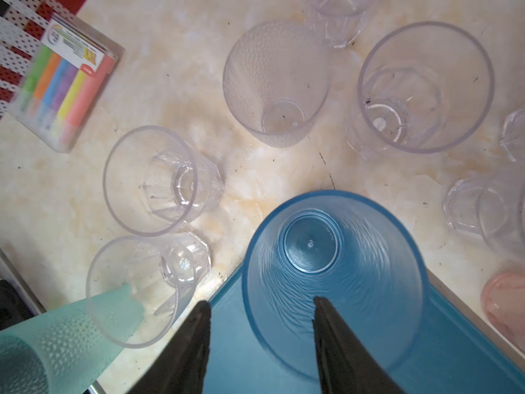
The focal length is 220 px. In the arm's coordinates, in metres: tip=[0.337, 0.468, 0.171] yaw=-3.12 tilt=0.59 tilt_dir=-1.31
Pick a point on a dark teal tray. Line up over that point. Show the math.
Dark teal tray: at (455, 363)
Spot straight below the gripper: (262, 315)
Offset right in the picture ≈ 0.167 m
Offset up in the picture ≈ -0.088 m
Picture right, in the arm's axes = (cos(yaw), sin(yaw)) = (cos(-3.12), sin(-3.12)) = (-1.000, -0.022)
Picture up, in the arm's axes = (-sin(yaw), cos(yaw)) = (0.022, -1.000)
Move = offset right × picture right + offset up × picture up = 0.167 × (-1.000, -0.022) + (-0.088) × (0.022, -1.000) = (-0.169, 0.084) m
Target = tip + move = (0.337, 0.468) + (-0.169, 0.084) = (0.168, 0.552) m
Length of the move = √((-0.169)² + 0.084²) = 0.189 m
Lined up before the move (within 0.02 m)? 0.189 ≥ 0.02, so no
